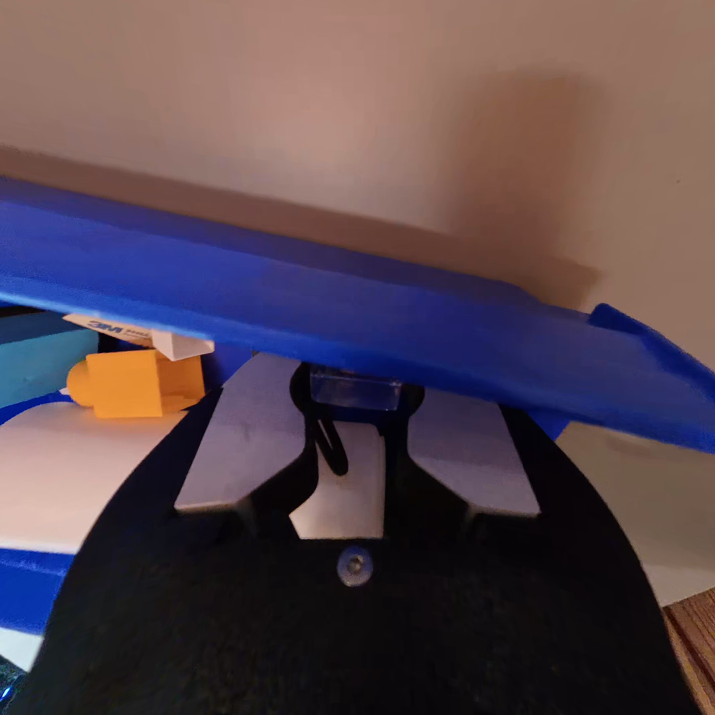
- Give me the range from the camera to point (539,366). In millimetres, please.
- 51 mm
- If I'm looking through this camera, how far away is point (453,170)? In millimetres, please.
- 115 mm
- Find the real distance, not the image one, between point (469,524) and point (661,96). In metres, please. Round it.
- 0.14 m
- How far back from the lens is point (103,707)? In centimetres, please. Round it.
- 4 cm
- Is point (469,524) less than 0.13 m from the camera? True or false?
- True
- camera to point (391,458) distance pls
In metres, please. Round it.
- 0.16 m
